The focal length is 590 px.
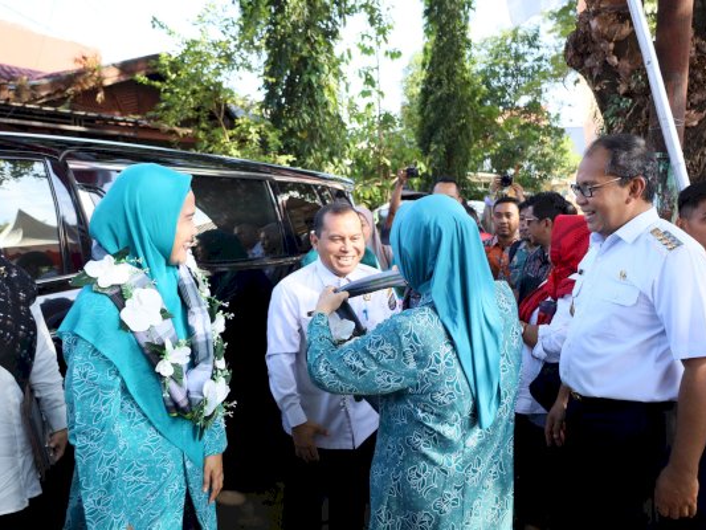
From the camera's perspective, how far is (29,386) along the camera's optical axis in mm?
2001

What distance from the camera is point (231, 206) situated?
11.1 ft

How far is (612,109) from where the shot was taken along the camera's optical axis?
501 centimetres

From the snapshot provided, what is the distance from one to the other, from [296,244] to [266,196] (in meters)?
0.37

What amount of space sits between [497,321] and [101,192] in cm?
174

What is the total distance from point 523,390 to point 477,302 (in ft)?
4.52

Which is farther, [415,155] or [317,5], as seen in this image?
[415,155]

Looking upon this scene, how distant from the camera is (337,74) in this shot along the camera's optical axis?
31.6 ft

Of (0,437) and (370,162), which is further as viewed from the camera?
(370,162)

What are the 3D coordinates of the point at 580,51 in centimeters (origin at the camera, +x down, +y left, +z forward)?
(-182, -194, 503)

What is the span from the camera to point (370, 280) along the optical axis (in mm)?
2200

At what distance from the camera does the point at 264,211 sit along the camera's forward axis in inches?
144

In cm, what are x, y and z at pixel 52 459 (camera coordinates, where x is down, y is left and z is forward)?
(66, 102, 203)

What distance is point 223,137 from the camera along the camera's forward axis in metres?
8.85

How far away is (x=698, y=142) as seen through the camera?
5275 millimetres

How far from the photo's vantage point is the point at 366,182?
11.0 meters

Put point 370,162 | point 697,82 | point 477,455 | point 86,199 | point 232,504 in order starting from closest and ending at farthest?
point 477,455, point 86,199, point 232,504, point 697,82, point 370,162

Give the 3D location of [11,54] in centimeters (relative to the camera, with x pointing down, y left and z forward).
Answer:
(-519, 845, 1487)

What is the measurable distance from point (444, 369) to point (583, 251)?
1.39 meters

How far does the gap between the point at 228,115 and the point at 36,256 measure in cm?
775

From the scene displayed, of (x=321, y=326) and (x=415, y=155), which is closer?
(x=321, y=326)

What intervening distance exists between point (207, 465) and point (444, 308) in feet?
3.03

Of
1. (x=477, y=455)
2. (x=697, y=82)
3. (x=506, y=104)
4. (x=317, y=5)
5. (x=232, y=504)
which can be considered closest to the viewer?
(x=477, y=455)
